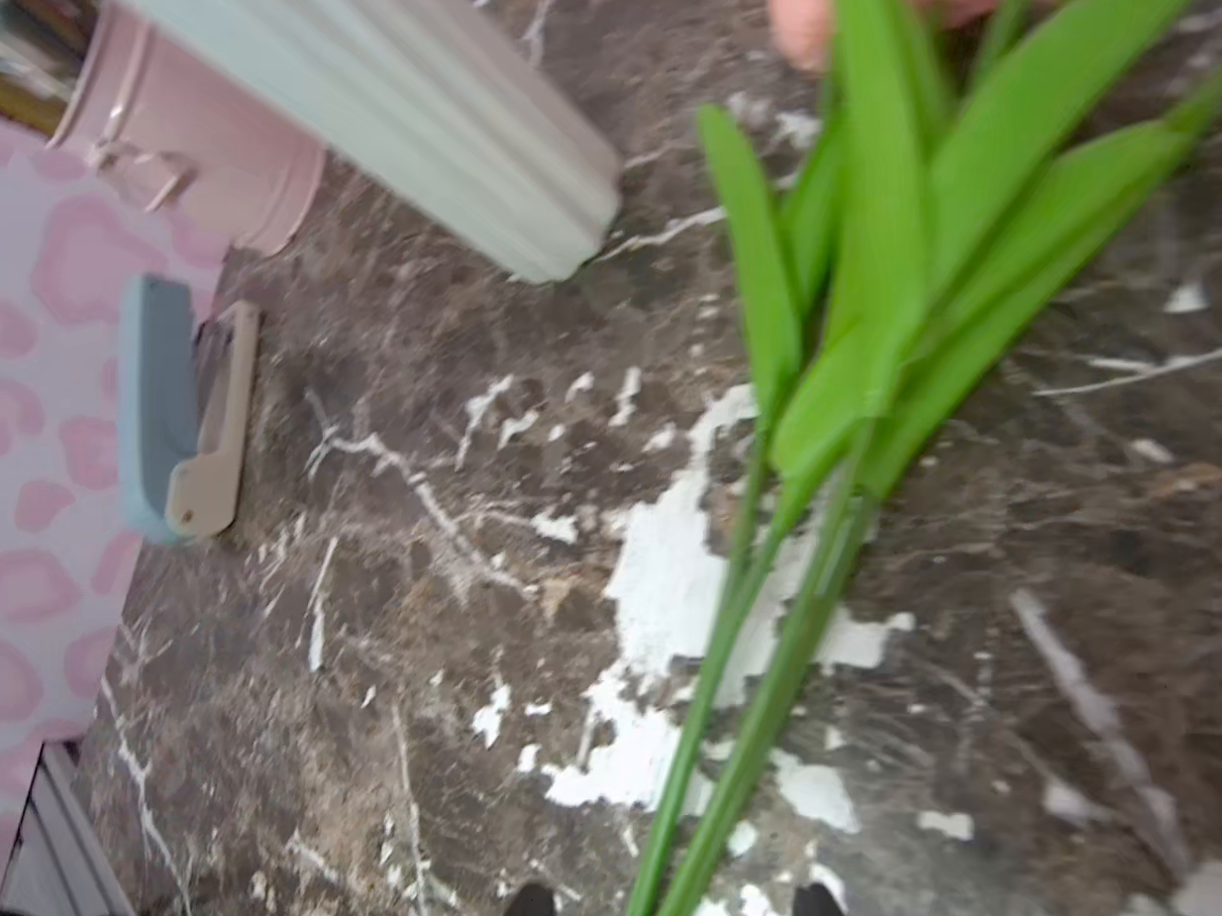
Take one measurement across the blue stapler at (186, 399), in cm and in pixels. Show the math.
True size ≈ 14.5 cm
Opposite edges: (182, 541), (190, 290)
Size in the image = √((190 − 182)² + (541 − 290)²) = 251 px
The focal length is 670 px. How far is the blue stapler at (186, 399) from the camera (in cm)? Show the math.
Depth = focal length × true size / size in the image = 670 × 14.5 / 251 = 38.7 cm
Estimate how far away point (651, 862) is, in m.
0.187
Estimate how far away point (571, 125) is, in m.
0.228
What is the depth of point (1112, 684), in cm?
13.9
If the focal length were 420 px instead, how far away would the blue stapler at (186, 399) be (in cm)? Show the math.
Depth = focal length × true size / size in the image = 420 × 14.5 / 251 = 24.3 cm
